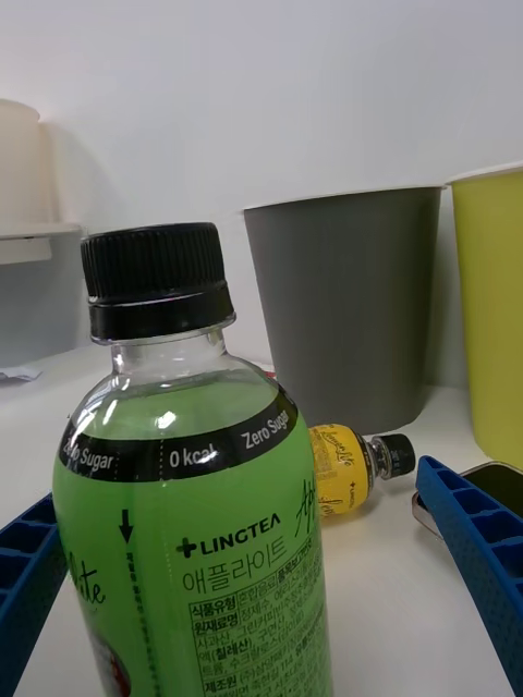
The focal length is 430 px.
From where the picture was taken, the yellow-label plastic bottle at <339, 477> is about 289 mm away.
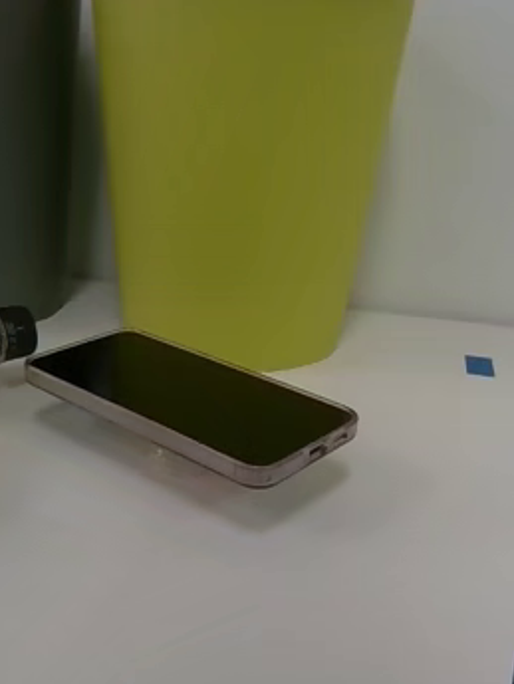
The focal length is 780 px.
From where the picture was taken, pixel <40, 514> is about 338 mm away.
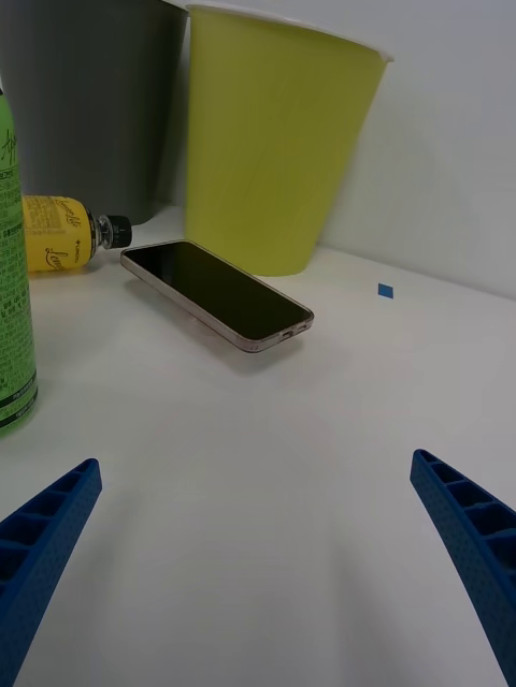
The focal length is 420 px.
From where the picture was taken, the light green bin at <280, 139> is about 393 mm away.
